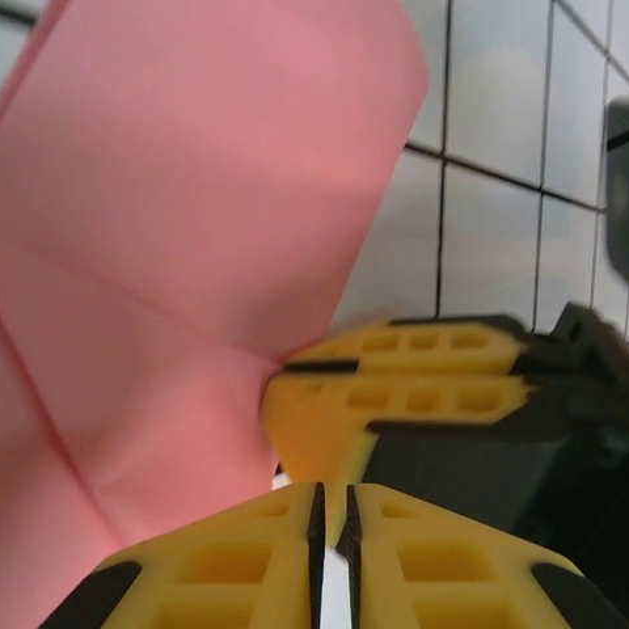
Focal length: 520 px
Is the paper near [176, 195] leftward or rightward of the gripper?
left

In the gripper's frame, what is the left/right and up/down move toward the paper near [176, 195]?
3.6 cm left and 4.5 cm up

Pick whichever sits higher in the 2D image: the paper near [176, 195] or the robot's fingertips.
the paper near [176, 195]

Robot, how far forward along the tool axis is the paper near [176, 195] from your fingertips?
~4.9 cm

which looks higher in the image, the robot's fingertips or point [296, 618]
the robot's fingertips

